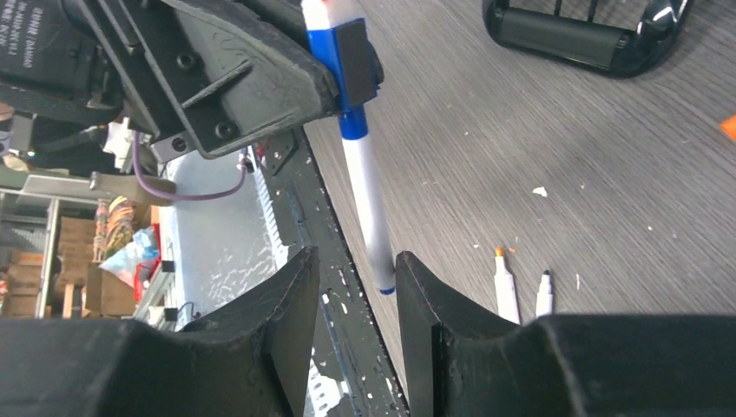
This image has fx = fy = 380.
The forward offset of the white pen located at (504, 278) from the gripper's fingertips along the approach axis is 5.3 cm.
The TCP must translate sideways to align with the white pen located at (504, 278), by 10.4 cm to the right.
